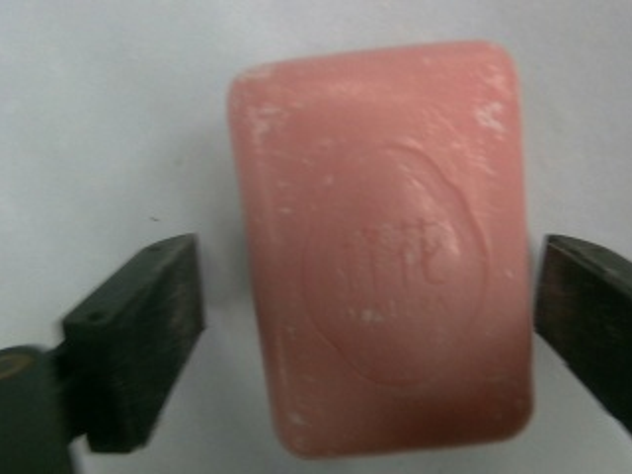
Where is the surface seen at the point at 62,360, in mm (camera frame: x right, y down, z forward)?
(-37, 18, 63)

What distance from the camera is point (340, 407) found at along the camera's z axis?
0.078 m

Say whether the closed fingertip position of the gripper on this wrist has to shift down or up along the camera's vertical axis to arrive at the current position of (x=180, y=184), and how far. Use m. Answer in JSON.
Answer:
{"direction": "up", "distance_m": 0.021}

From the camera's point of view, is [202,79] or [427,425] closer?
[427,425]

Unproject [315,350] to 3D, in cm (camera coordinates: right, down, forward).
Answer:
(0.0, 2.0, 7.7)

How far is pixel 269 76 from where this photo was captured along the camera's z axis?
74mm

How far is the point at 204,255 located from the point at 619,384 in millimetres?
87

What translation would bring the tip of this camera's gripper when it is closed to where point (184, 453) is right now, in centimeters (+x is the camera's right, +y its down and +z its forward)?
(-4.8, 4.8, 0.1)

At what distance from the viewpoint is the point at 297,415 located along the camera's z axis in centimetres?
7.9

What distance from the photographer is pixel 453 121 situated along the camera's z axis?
71 mm

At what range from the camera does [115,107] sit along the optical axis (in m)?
0.101

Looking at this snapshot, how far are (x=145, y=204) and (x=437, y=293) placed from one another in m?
0.071

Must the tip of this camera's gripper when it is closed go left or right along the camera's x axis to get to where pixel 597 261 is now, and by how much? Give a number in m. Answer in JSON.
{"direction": "right", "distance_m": 0.037}

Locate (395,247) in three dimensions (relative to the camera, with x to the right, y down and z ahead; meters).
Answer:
(0.014, 0.002, 0.073)

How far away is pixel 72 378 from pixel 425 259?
0.188 ft

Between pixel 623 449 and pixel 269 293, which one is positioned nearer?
pixel 269 293

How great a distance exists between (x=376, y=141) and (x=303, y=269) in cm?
2.5

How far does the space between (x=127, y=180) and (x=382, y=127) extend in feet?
0.210

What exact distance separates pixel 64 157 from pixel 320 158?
6.7 centimetres

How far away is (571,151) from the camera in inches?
3.81

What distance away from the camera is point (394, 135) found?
7.2cm

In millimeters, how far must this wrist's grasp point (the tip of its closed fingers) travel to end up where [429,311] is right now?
38

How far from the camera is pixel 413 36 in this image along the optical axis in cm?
9.5

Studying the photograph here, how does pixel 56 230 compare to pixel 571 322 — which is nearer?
pixel 571 322

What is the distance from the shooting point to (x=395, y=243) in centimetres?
7.3
